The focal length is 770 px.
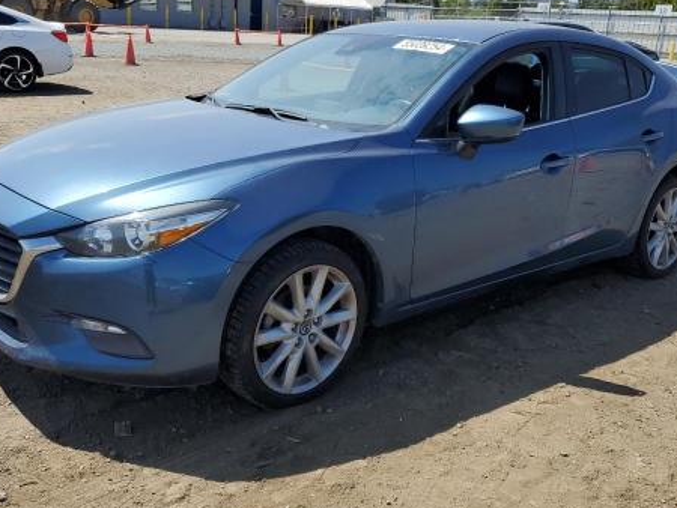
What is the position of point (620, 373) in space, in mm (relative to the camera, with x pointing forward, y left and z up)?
(3895, -1409, -596)

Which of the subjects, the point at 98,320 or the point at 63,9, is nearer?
the point at 98,320

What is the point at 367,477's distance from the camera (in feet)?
9.69

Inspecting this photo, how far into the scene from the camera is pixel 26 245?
9.60ft

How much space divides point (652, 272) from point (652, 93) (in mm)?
1194

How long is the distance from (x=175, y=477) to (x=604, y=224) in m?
2.99

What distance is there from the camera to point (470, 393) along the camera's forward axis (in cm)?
361

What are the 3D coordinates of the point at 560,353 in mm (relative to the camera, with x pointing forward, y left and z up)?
(4073, -1161, -522)

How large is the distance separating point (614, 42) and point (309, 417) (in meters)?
3.14

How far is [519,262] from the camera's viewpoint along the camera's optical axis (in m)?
4.16

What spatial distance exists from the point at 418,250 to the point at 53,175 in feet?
5.36

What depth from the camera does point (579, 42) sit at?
4561mm

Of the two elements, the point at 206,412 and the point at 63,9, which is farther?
the point at 63,9

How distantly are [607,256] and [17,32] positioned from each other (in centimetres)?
1001

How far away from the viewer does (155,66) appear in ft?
58.0

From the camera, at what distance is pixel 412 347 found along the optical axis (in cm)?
402

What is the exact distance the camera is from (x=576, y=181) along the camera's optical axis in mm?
4317

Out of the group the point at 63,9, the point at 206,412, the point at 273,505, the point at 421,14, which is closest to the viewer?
the point at 273,505

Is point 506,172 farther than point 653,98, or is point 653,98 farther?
point 653,98

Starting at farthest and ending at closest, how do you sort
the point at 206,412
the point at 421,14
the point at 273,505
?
1. the point at 421,14
2. the point at 206,412
3. the point at 273,505

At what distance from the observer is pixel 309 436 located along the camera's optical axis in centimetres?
319

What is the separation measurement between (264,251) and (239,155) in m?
0.46

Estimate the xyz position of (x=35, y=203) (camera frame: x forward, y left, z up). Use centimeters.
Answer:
(301, 118, 20)
